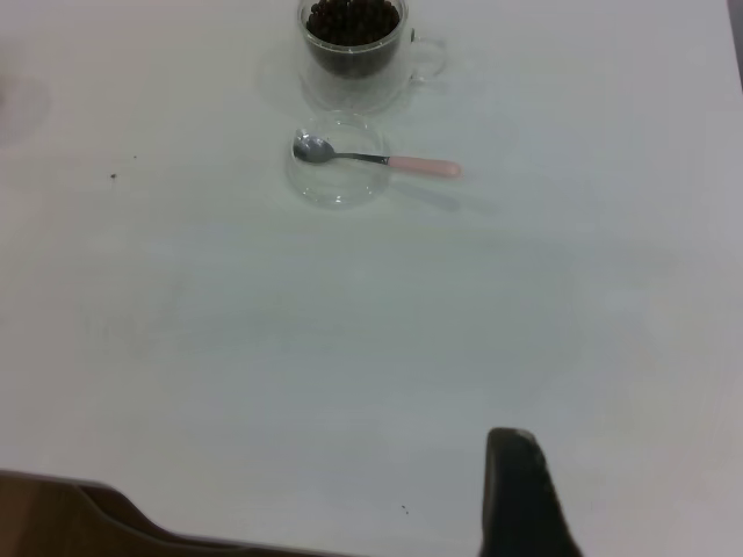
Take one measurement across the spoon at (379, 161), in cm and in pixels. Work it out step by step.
Physical size ≈ 12.9 cm
Endpoints: (294, 143), (450, 177)
Apparent size = √((450 − 294)² + (177 − 143)²) = 160 px
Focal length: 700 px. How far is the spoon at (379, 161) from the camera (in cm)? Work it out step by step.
Depth = focal length × physical size / apparent size = 700 × 12.9 / 160 = 56.4 cm
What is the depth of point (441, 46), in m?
0.629
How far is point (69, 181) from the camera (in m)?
0.569
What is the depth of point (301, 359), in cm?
49.5
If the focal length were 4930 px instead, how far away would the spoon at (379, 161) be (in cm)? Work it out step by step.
Depth = focal length × physical size / apparent size = 4930 × 12.9 / 160 = 397.5 cm
